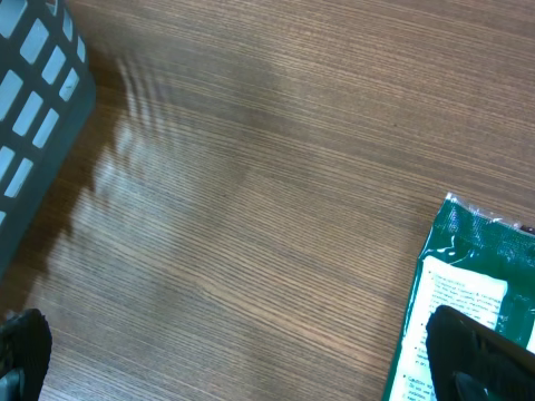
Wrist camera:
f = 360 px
Prompt: Tell me the distance from the viewpoint to the green packet. Tell me briefly.
Response: 9.2in.

Prompt: Left or right: which way must the jaws travel to line up with the green packet? Tell me briefly.
Response: right

